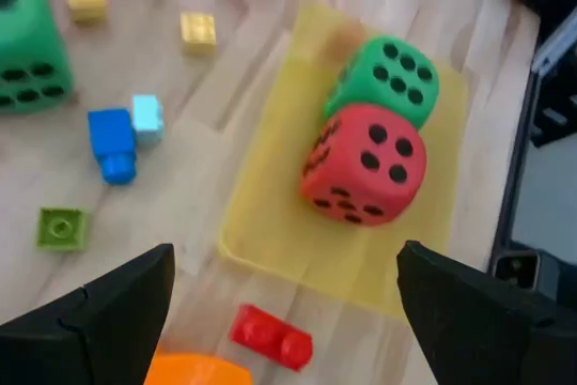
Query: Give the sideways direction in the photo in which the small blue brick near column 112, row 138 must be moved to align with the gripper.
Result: right
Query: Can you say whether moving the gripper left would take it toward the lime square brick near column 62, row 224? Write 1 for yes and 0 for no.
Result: 1
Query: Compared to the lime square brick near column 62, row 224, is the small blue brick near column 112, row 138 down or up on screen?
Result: up
